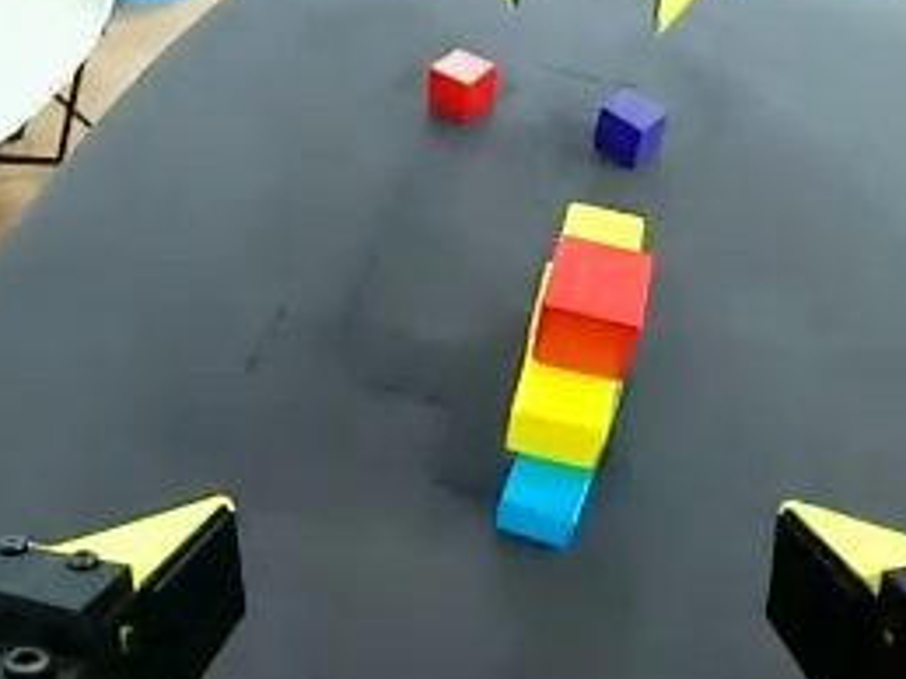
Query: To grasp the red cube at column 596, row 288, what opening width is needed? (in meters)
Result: 0.030 meters
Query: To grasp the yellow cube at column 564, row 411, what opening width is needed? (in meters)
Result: 0.031 meters
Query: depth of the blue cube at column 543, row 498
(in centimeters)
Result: 26.4 centimeters
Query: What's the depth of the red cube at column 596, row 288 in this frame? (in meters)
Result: 0.221 meters
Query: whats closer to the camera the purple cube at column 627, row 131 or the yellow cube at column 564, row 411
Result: the yellow cube
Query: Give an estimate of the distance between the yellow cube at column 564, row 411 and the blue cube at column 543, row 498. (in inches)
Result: 2.3 inches
